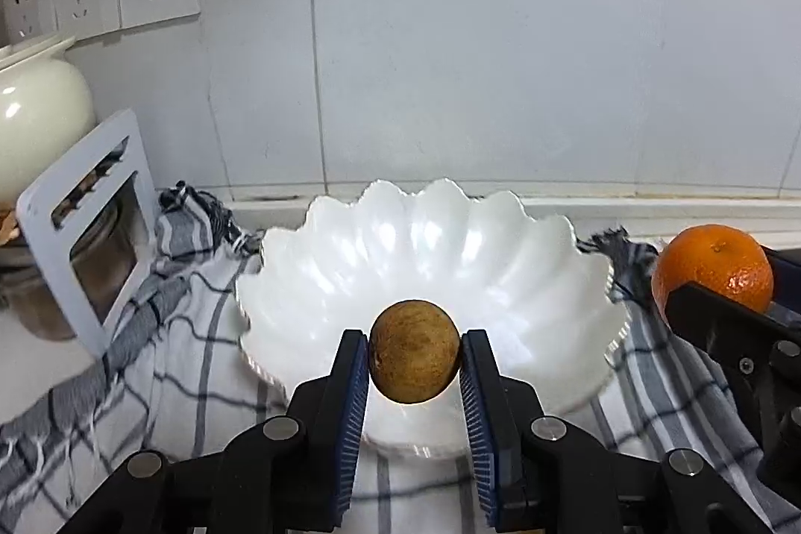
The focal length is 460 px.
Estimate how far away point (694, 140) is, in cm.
44.4
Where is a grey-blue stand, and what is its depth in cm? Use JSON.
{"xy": [98, 227], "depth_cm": 34.2}
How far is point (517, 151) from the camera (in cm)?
45.0
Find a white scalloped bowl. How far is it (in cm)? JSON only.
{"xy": [494, 264], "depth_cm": 42.3}
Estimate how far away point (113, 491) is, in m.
0.06
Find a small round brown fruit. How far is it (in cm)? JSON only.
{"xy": [415, 351], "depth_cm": 11.1}
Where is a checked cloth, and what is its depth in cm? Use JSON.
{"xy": [68, 435], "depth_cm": 25.3}
